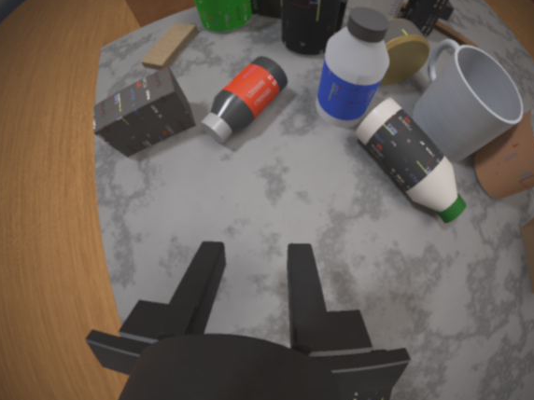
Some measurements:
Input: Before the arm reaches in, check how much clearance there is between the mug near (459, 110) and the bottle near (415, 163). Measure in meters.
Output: 0.022
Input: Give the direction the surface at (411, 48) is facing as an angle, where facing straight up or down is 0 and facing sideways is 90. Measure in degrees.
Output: 90
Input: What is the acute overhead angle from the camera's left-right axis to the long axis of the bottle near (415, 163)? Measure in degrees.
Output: 51
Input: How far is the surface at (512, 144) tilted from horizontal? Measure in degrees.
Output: 90
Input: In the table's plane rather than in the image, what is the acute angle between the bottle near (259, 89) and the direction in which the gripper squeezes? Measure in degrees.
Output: 53
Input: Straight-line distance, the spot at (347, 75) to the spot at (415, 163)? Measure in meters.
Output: 0.095
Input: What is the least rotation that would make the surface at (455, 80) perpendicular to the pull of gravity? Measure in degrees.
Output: 90
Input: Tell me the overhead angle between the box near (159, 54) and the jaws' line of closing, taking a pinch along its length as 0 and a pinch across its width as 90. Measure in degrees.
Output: 66
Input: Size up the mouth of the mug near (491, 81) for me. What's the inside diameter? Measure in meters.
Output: 0.085
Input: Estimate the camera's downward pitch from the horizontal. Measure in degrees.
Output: 77
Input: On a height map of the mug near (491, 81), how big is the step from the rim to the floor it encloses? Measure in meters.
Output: 0.097
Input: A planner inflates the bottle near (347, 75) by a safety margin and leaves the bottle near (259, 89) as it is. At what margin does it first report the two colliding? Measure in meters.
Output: 0.033
